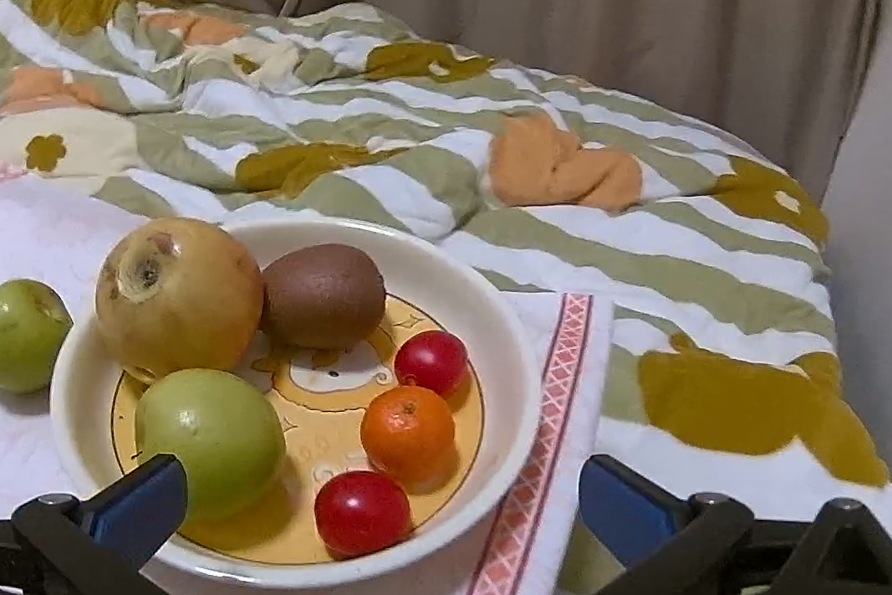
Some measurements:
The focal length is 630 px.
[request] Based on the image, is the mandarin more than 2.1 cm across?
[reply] yes
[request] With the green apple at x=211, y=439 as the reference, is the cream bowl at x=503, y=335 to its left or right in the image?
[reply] right
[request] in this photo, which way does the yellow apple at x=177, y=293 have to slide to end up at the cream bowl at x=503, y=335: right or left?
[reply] right
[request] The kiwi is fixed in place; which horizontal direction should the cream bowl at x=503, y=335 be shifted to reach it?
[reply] left
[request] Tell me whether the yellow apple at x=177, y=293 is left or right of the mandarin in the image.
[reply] left
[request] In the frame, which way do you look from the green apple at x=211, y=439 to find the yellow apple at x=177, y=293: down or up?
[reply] up
